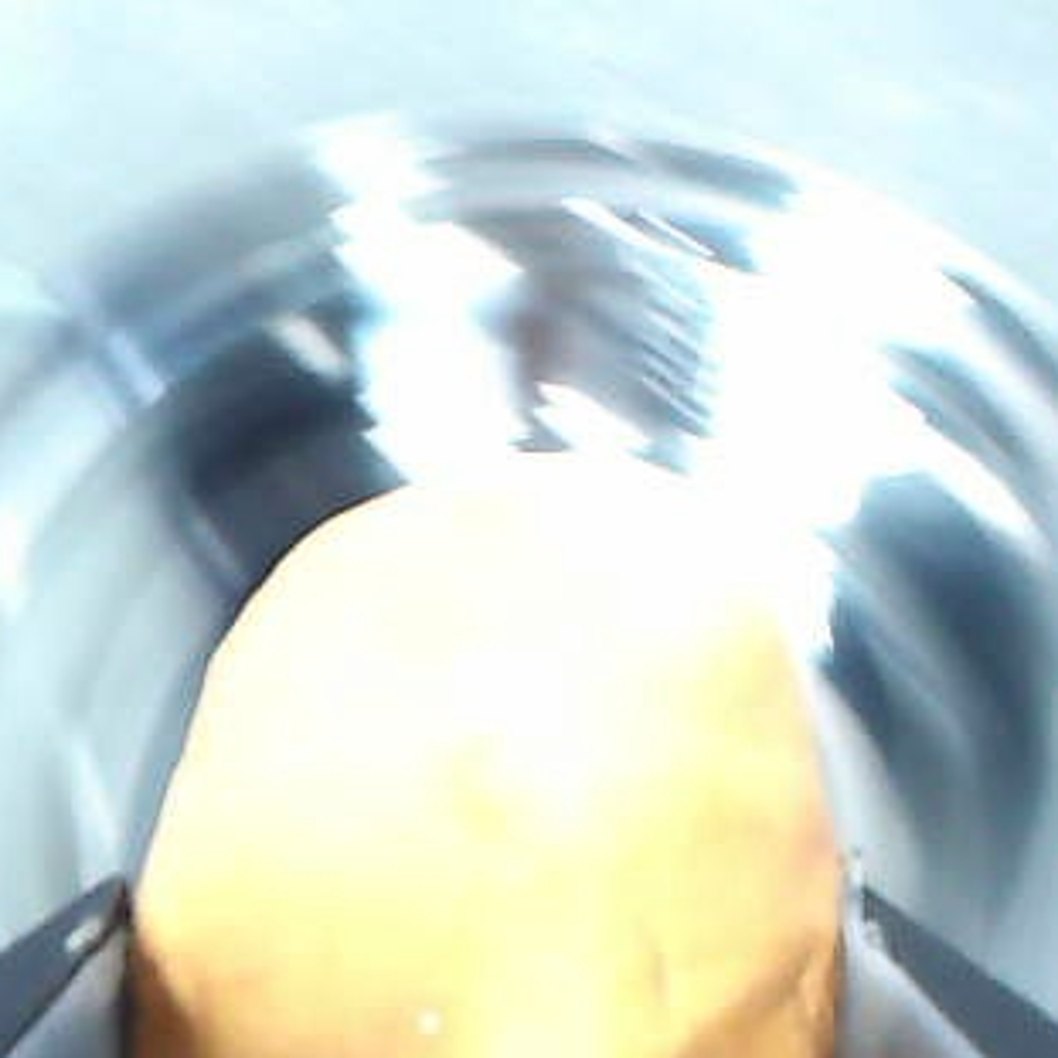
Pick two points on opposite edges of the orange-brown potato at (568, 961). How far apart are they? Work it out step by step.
Real span ≈ 5.5 cm
Edge pixels: (136, 930), (831, 980)
Span in the image = √((831 − 136)² + (980 − 930)²) = 697 px
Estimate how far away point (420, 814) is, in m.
0.11
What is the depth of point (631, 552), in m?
0.13
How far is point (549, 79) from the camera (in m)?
0.48
